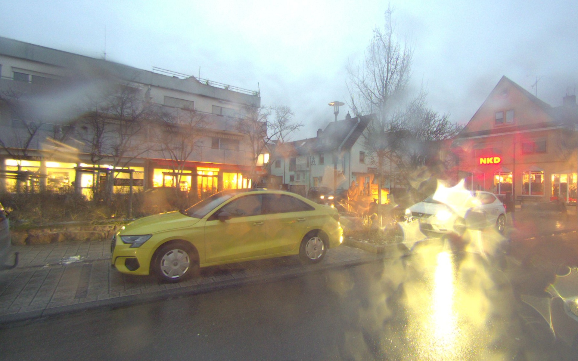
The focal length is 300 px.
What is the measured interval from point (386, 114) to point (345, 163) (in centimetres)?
2952

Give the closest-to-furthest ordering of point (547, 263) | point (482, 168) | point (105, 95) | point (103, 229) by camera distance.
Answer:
point (103, 229), point (105, 95), point (547, 263), point (482, 168)

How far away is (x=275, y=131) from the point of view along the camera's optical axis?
11.0 meters

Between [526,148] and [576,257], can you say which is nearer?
[576,257]

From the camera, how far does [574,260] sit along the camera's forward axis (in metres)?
6.18

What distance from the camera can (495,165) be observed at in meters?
32.0

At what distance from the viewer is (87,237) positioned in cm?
765

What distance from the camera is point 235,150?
26635 mm

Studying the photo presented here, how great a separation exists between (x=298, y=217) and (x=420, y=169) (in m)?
15.2

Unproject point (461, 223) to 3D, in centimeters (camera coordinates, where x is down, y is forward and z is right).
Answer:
(123, 930, 536)

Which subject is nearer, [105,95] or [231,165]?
[105,95]

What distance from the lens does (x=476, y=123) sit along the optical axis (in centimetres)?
3363

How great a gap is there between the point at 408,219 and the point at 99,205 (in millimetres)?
9541

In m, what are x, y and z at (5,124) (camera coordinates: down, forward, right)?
(-3.56, 18.82, -18.13)

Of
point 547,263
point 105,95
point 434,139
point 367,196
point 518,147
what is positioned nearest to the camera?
point 105,95

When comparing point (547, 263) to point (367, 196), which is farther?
point (547, 263)

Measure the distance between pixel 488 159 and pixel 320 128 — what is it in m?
23.1

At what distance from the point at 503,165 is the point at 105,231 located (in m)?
36.2

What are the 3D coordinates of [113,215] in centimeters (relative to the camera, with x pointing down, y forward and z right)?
(92, 856, -514)

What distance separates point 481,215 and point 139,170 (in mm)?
22838

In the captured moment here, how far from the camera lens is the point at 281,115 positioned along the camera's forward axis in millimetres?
10533

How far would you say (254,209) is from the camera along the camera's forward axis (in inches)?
222

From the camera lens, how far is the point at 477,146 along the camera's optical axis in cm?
3819
